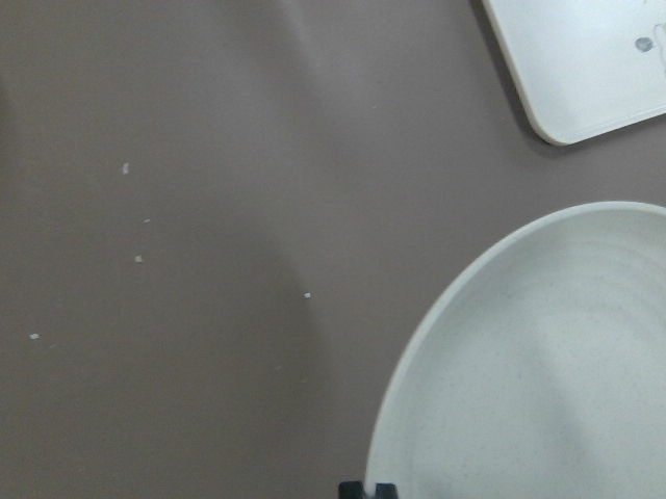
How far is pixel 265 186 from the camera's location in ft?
1.112

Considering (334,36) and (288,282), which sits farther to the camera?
(334,36)

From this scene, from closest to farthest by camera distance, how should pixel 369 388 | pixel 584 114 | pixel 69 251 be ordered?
pixel 69 251 → pixel 369 388 → pixel 584 114

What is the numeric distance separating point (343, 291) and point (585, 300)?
0.176 meters

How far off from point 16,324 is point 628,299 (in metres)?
0.312

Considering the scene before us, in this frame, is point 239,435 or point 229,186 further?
point 229,186

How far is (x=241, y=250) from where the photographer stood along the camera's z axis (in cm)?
32.5

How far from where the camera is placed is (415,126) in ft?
1.282

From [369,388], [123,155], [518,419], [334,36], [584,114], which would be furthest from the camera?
[584,114]

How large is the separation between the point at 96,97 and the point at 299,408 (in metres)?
0.241

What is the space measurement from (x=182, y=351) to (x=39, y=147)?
0.153 metres

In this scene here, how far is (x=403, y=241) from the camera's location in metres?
0.369

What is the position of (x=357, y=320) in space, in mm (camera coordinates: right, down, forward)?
(17, 49, 345)

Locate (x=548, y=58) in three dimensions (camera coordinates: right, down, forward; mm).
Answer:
(202, -182, 452)

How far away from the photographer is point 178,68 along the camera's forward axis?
33.2cm

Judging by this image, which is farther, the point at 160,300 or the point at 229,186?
the point at 229,186

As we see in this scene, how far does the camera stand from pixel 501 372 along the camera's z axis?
187mm

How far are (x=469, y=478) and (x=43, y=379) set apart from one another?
0.235m

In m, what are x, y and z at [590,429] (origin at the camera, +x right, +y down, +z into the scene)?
(0.103, 0.071, 0.193)

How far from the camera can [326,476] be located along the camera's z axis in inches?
12.52

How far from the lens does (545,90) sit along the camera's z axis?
443 millimetres

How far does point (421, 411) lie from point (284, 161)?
21.9 centimetres

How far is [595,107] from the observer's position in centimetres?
46.4
